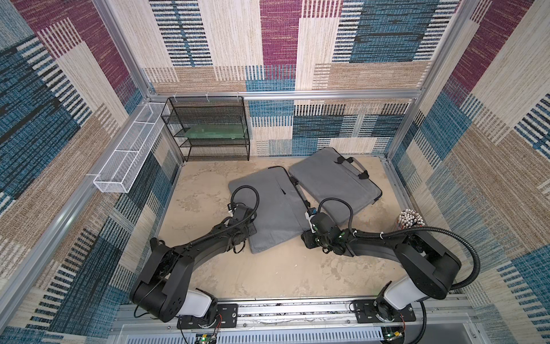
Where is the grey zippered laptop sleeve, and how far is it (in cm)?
(282, 215), 96.2 cm
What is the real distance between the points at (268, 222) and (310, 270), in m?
0.252
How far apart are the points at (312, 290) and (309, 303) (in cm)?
4.5
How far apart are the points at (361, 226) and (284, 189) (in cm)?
38.0
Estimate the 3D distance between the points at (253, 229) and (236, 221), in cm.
13.7
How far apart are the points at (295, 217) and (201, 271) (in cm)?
43.3
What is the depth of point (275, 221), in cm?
93.9
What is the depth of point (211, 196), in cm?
107.2
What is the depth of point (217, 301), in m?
0.693
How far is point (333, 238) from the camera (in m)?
0.717
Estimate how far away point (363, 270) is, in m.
0.852
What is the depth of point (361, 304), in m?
0.769
